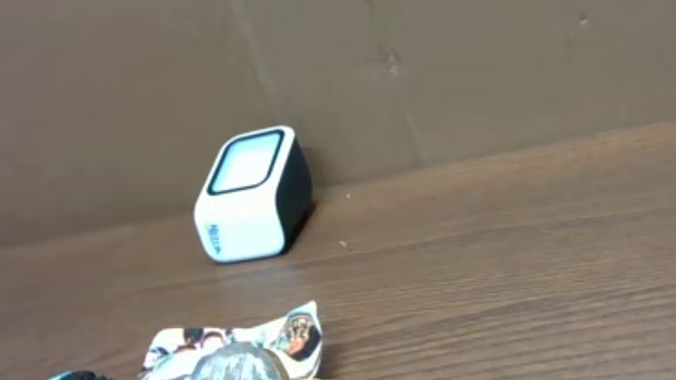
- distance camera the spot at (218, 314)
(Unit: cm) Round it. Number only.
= 53
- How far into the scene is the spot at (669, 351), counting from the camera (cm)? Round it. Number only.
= 31
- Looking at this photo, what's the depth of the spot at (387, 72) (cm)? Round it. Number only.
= 62
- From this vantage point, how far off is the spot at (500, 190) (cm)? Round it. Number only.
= 55
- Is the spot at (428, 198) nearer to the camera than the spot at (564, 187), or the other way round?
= spot at (564, 187)
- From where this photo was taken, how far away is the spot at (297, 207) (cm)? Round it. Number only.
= 61
